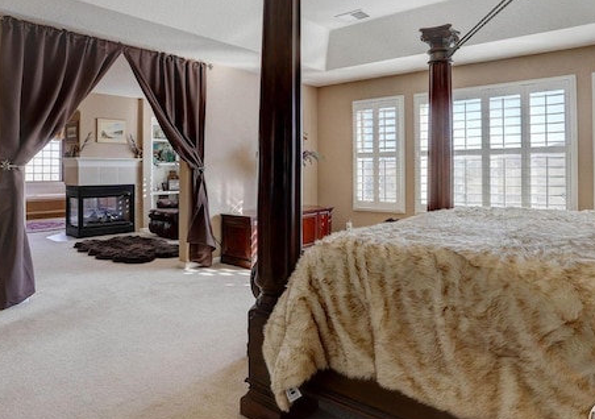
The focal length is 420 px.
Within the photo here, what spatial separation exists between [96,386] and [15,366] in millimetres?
677

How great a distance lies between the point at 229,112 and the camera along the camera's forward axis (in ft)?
18.5

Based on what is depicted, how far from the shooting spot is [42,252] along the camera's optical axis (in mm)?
6501

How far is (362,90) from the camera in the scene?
6217 millimetres

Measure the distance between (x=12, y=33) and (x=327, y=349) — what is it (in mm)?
3890

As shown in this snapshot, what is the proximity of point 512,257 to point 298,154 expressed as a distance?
3.40 feet

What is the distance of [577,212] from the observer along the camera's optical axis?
9.05 ft

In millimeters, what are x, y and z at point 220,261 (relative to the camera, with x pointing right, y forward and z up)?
(-975, 5594, -657)

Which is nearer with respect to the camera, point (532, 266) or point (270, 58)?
point (532, 266)

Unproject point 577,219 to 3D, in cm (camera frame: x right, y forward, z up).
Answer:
(170, 246, -6)

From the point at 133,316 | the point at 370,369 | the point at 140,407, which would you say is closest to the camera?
the point at 370,369

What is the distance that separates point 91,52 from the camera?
4316 millimetres

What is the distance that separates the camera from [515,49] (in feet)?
14.7

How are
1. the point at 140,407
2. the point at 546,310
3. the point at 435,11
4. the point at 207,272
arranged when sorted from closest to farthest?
the point at 546,310
the point at 140,407
the point at 435,11
the point at 207,272

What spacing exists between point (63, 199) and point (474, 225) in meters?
10.2

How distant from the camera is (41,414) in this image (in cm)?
223

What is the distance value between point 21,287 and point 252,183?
287 centimetres

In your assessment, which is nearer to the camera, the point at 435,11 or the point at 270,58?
the point at 270,58

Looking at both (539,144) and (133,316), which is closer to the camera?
(133,316)

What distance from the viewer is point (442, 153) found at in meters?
3.51

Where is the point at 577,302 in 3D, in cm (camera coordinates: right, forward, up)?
(89, 131, -30)

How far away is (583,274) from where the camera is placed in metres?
1.35

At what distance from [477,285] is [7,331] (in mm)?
3406
